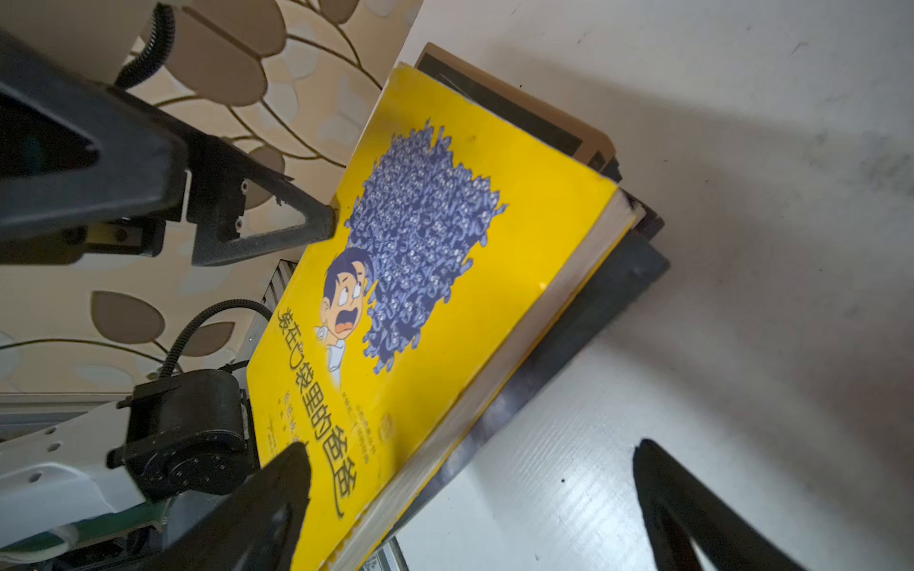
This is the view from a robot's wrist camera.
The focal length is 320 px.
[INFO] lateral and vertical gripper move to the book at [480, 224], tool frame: 0.2 in right, then 2.1 in up
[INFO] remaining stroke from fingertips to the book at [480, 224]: 1.9 in
